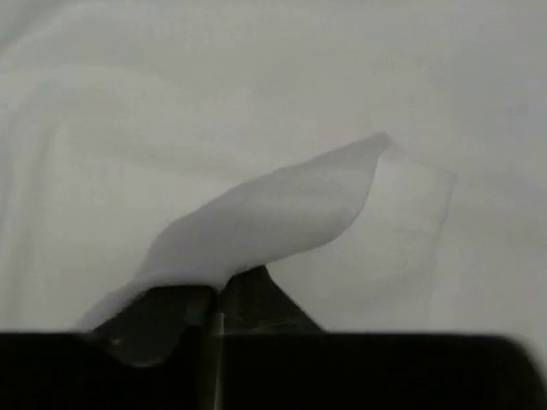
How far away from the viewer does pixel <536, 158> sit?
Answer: The estimated depth of pixel <536, 158> from the camera is 27.0 cm.
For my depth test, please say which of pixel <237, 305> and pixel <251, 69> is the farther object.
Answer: In this photo, of pixel <237, 305> and pixel <251, 69>, the more distant one is pixel <251, 69>.
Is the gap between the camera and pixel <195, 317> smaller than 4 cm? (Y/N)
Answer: N
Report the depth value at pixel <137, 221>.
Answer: The photo places pixel <137, 221> at a depth of 25.2 cm.
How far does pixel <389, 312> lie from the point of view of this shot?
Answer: In this image, the depth of pixel <389, 312> is roughly 26.0 cm.
